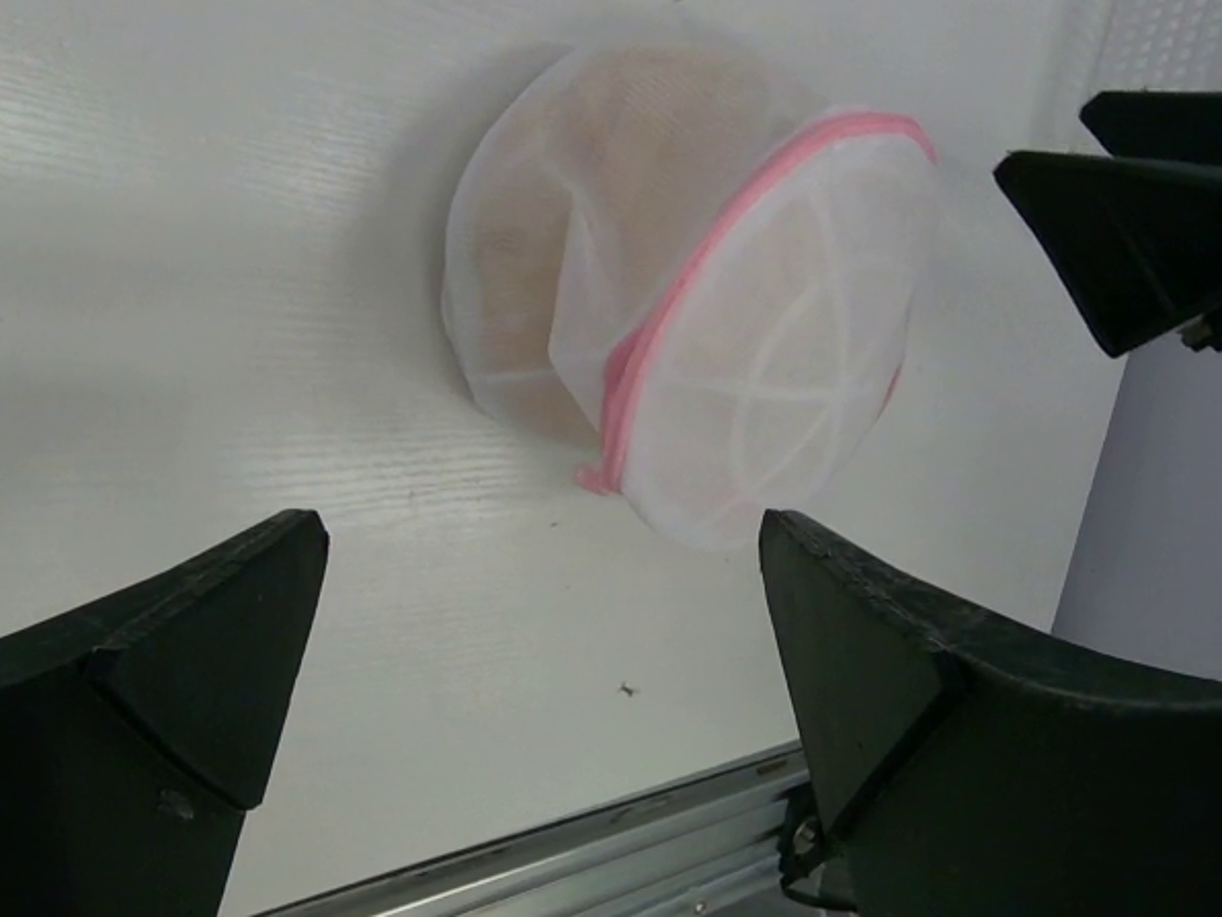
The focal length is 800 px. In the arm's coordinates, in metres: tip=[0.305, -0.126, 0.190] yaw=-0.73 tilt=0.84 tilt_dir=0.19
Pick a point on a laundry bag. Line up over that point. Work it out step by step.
Laundry bag: pixel (691, 245)
Where the gripper would land: (282, 380)
Gap right in the picture ≈ 0.081 m
Gap up in the picture ≈ 0.048 m
Picture right, in the arm's axes = (cos(yaw), sin(yaw)) = (cos(-0.73), sin(-0.73)) = (0.745, -0.667)
Picture up, in the arm's axes = (-sin(yaw), cos(yaw)) = (0.667, 0.745)
Move = gap right × picture right + gap up × picture up = 0.081 × (0.745, -0.667) + 0.048 × (0.667, 0.745) = (0.092, -0.018) m
Target = tip + move = (0.305, -0.126) + (0.092, -0.018) = (0.397, -0.144) m
Distance to move = √(0.092² + (-0.018)²) = 0.094 m
Lined up before the move (within 0.02 m)? 0.094 ≥ 0.02, so no
